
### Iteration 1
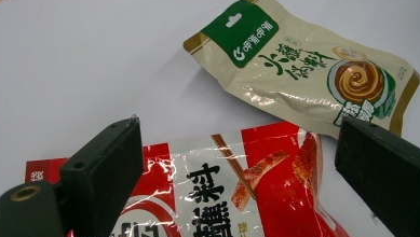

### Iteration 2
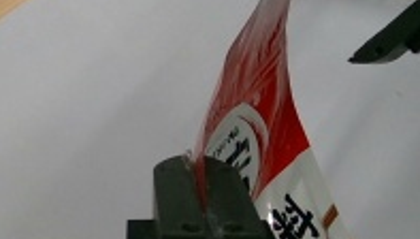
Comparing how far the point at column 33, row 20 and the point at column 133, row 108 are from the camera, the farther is the point at column 33, row 20.
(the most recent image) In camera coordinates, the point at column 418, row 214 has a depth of 32 cm.
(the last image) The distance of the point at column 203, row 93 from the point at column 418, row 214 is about 18 cm.
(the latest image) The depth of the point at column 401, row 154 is 35 cm.
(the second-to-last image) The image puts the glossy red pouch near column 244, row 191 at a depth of 16 cm.
